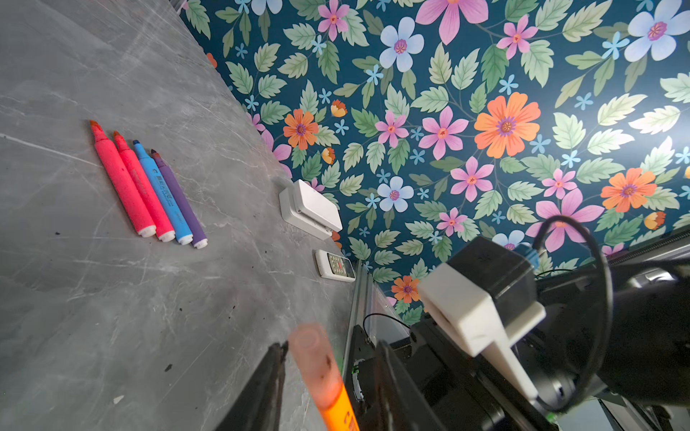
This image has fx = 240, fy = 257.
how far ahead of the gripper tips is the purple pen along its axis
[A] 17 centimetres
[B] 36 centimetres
[A] 17 centimetres
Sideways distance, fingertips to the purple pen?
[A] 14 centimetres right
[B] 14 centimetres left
[B] 14 centimetres left
